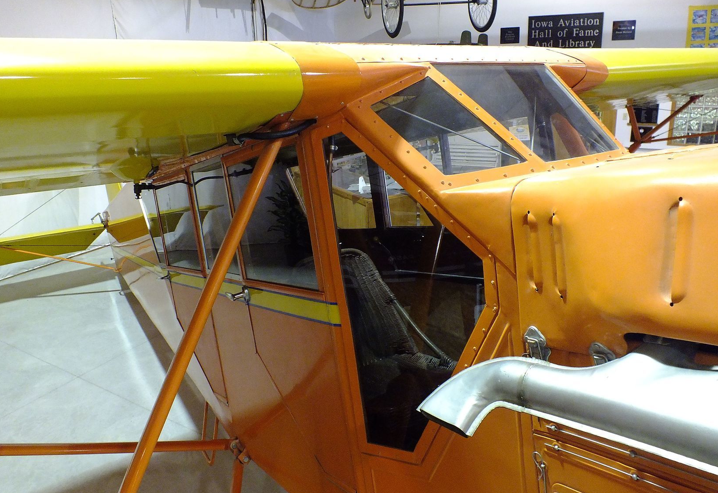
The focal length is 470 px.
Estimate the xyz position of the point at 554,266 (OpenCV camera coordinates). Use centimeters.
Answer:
(46, 5, 109)

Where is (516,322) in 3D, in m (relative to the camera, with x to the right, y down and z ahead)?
(0.43, 0.21, 1.26)

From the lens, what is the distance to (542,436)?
1.24 m

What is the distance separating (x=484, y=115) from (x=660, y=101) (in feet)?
16.0

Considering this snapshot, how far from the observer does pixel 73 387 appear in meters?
4.57

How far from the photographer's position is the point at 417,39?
8.47 m

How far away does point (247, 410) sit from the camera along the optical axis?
2.68 meters

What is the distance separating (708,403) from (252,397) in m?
2.24

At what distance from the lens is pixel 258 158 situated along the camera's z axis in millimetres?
1721

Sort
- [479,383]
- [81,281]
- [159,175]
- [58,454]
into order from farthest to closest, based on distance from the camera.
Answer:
[81,281] → [159,175] → [58,454] → [479,383]

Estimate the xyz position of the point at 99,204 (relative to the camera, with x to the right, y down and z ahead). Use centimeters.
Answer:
(-551, -88, 997)

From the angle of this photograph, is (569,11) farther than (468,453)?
Yes

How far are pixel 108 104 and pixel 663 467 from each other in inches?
60.1

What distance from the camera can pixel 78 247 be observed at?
27.8 feet

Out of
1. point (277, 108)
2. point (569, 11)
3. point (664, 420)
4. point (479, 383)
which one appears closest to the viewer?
point (664, 420)

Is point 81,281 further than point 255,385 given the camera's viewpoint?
Yes

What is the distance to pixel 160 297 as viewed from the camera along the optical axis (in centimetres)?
427

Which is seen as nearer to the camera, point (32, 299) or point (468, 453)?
point (468, 453)

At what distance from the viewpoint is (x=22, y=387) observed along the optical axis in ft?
15.2

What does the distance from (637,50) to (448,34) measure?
5.01m

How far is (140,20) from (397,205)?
7.41 meters

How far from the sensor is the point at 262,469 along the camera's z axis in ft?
9.42

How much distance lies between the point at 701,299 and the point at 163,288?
3880 millimetres
